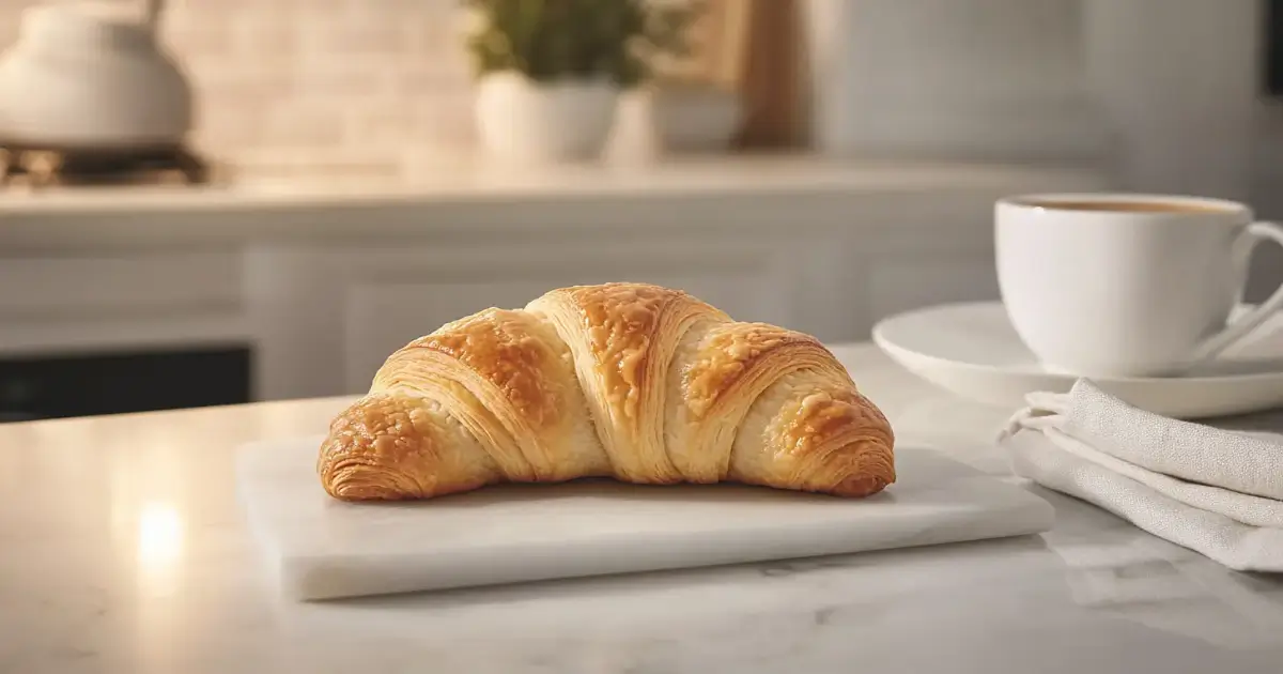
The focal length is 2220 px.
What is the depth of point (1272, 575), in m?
0.640
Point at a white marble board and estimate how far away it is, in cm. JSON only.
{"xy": [597, 526], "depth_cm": 64.2}
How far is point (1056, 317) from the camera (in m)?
0.857
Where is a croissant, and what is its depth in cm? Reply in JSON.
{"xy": [609, 406], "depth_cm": 68.1}
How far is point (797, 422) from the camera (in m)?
0.678
